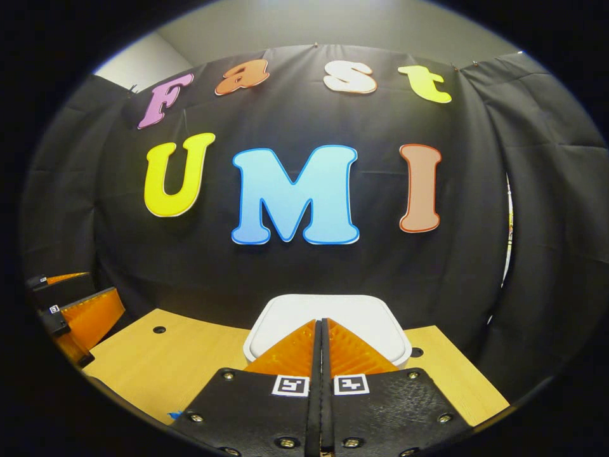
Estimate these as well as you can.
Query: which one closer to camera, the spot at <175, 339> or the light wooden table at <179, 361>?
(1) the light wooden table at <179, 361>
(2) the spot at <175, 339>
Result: (1) the light wooden table at <179, 361>
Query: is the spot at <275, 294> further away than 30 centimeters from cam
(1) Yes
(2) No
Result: (1) Yes
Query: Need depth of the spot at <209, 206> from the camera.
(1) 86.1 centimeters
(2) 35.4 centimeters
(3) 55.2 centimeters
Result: (3) 55.2 centimeters
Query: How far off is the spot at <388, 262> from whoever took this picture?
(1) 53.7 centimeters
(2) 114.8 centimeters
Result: (1) 53.7 centimeters
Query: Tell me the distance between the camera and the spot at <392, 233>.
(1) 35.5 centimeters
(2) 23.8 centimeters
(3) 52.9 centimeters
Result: (3) 52.9 centimeters
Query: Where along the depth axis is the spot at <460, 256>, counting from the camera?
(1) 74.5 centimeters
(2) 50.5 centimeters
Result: (2) 50.5 centimeters
